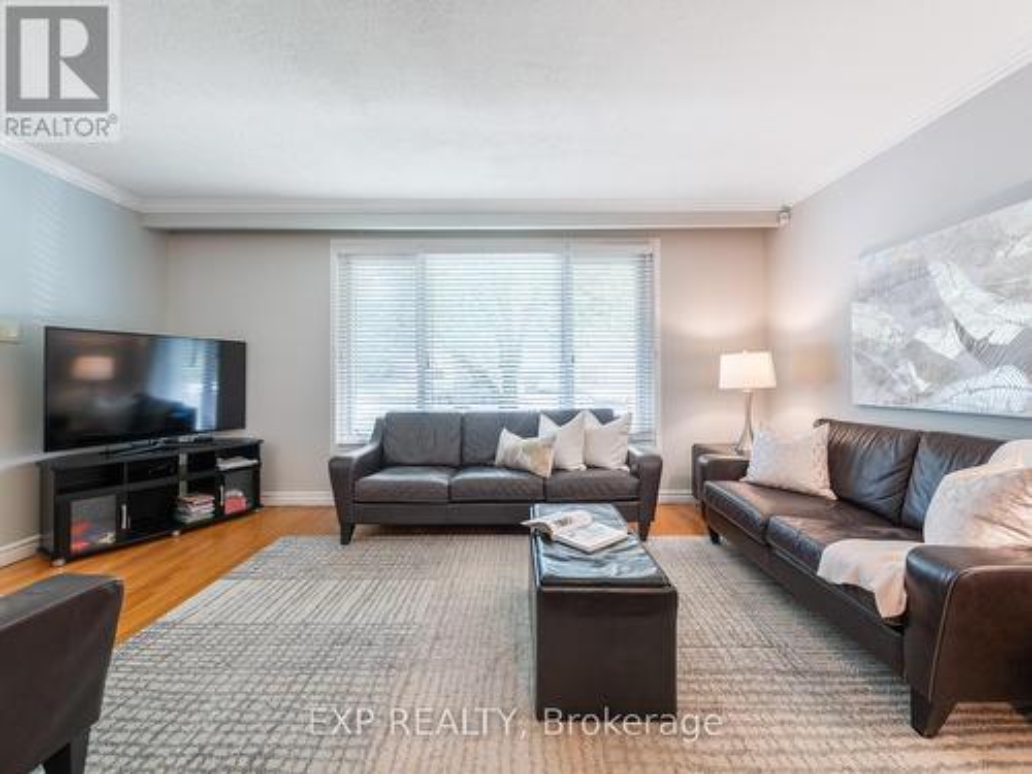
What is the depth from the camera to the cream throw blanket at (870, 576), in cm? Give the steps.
Edges: (817, 573), (905, 573)
Actual span across the view ≈ 32.6 cm
Span in the image = 905 - 817 = 88 px
Focal length ≈ 490 px
Distance = focal length × actual span / span in the image = 490 × 32.6 / 88 = 181.5 cm
